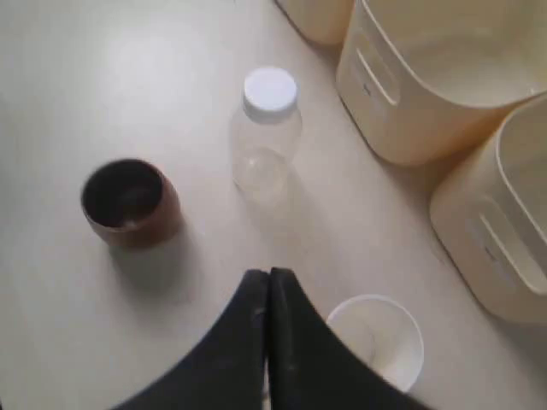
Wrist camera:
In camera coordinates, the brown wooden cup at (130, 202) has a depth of 383 millimetres.
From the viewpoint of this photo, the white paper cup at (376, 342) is 378 millimetres away.
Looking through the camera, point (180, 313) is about 381 millimetres away.
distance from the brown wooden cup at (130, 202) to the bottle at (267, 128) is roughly 155 millimetres
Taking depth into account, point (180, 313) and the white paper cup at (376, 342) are 177 millimetres apart.
